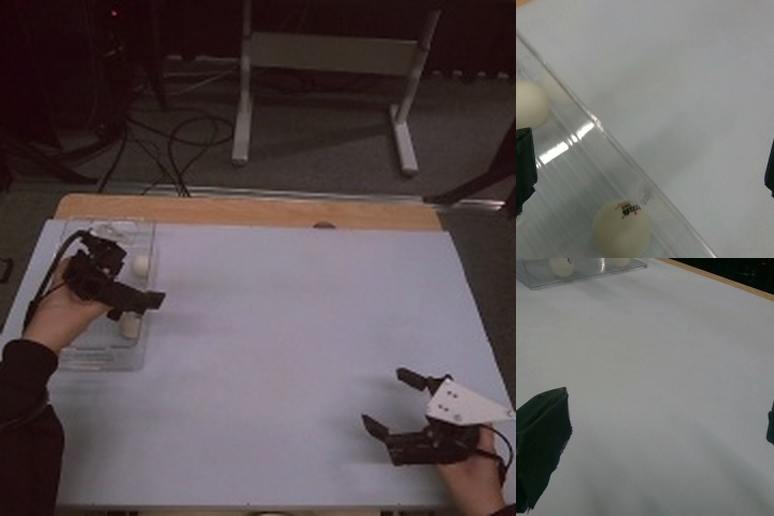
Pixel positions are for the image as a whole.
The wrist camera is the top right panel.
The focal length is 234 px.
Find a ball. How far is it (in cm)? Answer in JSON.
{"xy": [621, 227], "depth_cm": 14.4}
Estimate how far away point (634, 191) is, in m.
0.195
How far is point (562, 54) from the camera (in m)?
0.238
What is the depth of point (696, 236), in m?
0.187
